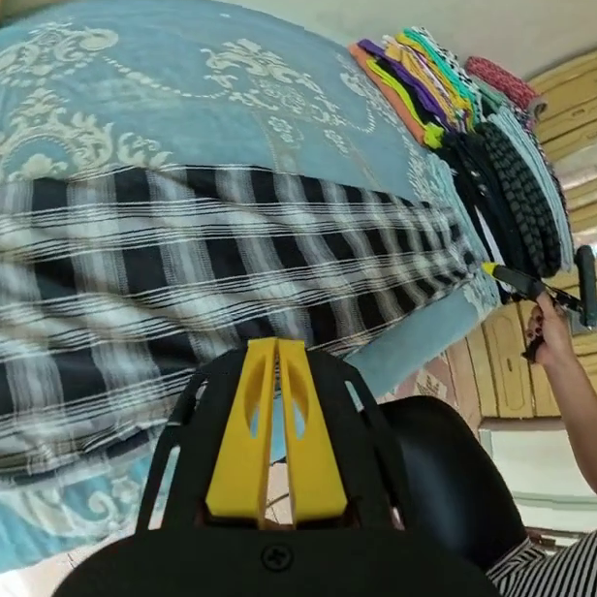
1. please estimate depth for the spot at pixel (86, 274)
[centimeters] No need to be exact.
roughly 18 cm
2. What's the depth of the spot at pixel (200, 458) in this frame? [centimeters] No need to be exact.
roughly 6 cm
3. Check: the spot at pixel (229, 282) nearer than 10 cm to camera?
no
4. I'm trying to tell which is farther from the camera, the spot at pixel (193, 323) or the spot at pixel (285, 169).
the spot at pixel (285, 169)
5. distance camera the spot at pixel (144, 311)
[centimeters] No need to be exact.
roughly 20 cm
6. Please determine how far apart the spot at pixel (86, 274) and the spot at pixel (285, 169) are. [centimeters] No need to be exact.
roughly 28 cm
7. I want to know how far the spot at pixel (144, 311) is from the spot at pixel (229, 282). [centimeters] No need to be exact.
roughly 8 cm
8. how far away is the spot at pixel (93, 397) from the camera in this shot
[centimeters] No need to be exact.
roughly 15 cm
